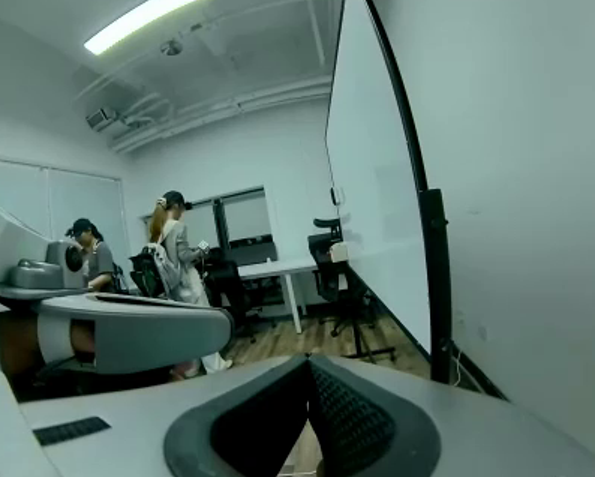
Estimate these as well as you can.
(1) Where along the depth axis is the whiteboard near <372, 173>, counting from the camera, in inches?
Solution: It's 22.9in away.
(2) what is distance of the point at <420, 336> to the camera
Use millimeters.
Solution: Roughly 407mm.
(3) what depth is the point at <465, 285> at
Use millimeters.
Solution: About 1237mm.
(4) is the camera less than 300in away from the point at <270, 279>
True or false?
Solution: True
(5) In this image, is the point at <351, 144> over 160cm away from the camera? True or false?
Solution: False
